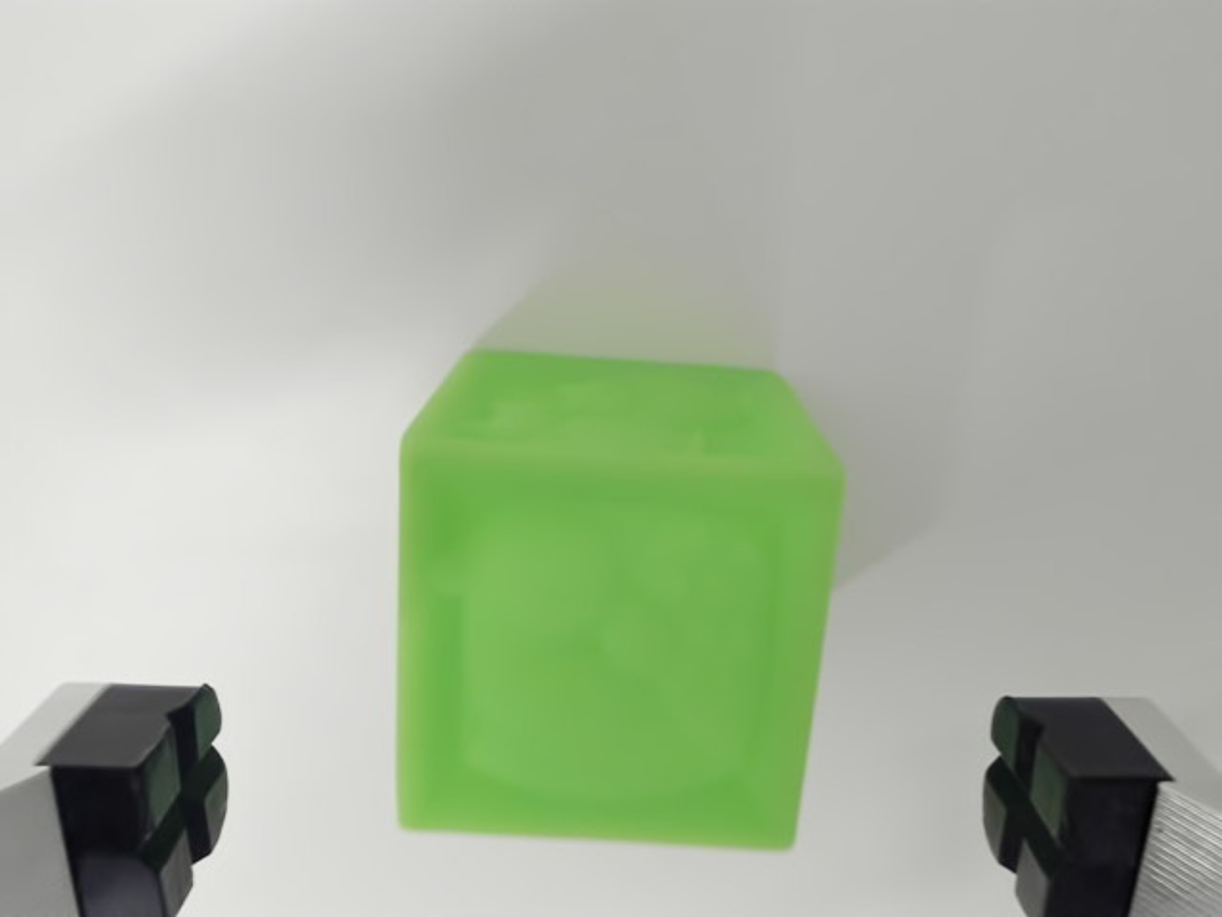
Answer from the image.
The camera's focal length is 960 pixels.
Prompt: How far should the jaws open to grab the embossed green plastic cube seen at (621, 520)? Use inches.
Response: 2.1 inches

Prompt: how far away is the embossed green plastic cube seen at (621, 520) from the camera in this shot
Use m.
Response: 0.117 meters

